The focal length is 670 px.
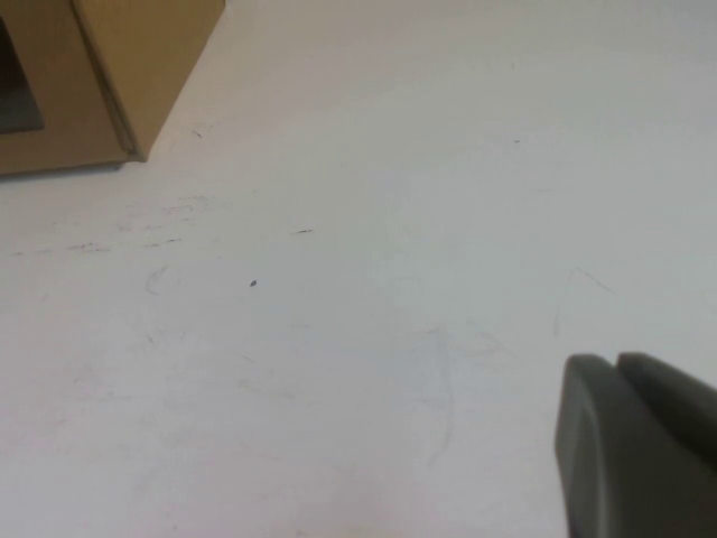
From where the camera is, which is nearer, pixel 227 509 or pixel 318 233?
pixel 227 509

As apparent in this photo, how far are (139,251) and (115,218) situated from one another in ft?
0.149

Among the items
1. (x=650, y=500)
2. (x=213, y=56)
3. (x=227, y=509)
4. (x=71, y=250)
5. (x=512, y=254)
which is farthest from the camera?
(x=213, y=56)

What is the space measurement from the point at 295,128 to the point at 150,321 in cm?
19.8

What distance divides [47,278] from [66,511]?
0.542 ft

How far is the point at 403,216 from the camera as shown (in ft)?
1.264

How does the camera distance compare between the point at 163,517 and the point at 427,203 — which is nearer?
the point at 163,517

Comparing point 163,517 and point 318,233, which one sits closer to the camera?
point 163,517

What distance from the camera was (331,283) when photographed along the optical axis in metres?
0.351

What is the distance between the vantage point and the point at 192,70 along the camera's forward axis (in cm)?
59.1

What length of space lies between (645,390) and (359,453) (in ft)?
0.603

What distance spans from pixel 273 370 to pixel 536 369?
116 mm

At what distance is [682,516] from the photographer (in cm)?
6.7

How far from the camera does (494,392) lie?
0.282 meters

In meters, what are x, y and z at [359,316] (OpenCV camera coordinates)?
(0.005, 0.020, 0.328)

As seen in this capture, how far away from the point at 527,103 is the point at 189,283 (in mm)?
256

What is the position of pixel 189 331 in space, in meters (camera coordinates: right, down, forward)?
(-0.080, 0.027, 0.340)

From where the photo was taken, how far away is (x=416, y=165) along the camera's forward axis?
0.423 meters

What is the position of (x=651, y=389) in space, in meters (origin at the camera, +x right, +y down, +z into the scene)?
(0.044, 0.016, 0.099)

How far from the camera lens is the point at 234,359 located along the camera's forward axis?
0.320 meters

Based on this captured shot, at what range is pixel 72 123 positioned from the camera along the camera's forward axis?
454 mm

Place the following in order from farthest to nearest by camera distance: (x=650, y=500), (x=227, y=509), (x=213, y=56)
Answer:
(x=213, y=56) > (x=227, y=509) > (x=650, y=500)

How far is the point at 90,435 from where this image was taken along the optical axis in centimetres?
29.9
